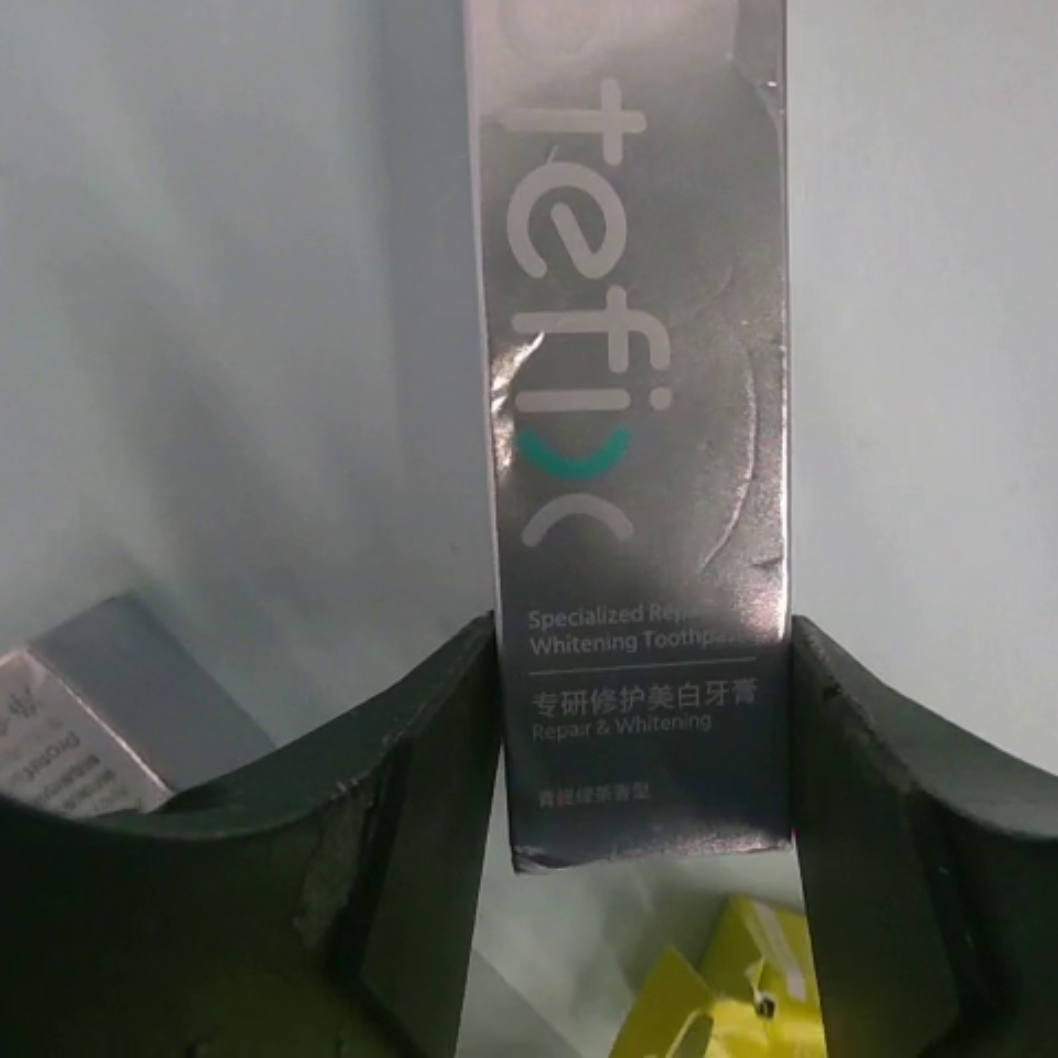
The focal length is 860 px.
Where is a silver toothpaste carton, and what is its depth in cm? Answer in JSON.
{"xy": [631, 120], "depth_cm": 11.5}
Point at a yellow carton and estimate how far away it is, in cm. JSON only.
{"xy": [754, 997], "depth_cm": 14.7}
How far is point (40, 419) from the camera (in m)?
0.138
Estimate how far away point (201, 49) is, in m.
0.137
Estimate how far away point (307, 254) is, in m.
0.144
